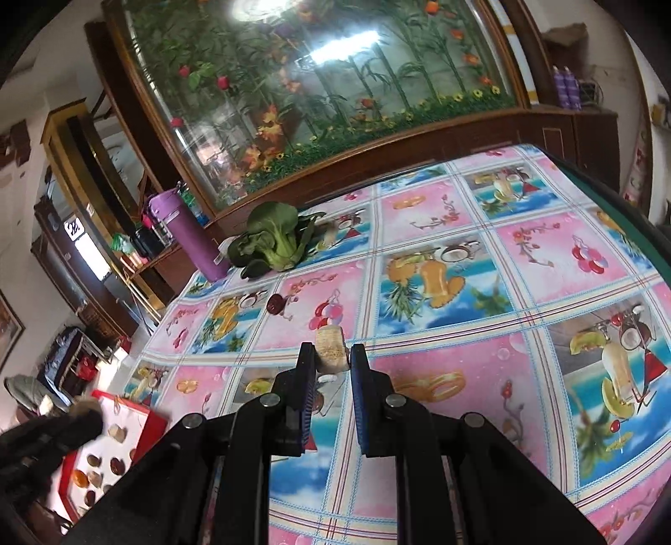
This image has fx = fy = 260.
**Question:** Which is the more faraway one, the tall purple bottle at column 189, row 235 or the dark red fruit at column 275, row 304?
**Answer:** tall purple bottle

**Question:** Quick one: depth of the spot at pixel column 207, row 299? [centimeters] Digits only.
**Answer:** 45.3

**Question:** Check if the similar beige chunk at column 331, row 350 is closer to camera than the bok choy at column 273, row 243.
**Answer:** Yes.

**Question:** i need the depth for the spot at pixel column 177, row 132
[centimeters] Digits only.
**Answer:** 109.7

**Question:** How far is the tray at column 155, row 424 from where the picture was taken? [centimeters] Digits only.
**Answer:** 22.2

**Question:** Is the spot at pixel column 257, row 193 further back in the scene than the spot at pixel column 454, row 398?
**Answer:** Yes.

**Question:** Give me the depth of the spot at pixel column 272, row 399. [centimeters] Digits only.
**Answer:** 7.8

